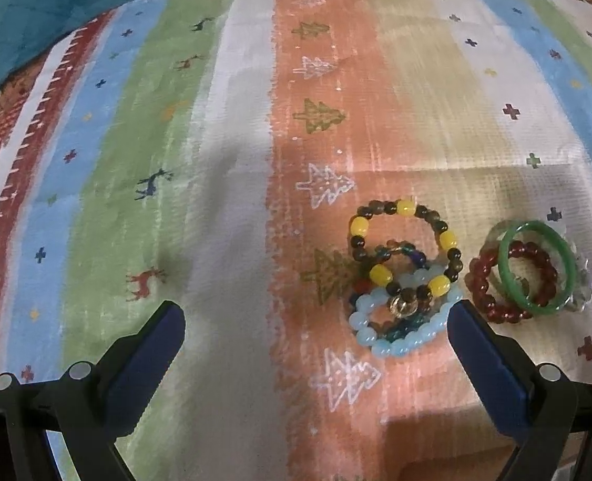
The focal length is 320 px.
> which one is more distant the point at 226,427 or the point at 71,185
the point at 71,185
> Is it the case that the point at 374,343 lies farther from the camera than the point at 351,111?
nope
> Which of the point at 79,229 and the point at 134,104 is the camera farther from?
the point at 134,104
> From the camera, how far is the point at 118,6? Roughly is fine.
approximately 39 cm
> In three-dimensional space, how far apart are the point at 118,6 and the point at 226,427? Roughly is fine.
approximately 63 cm
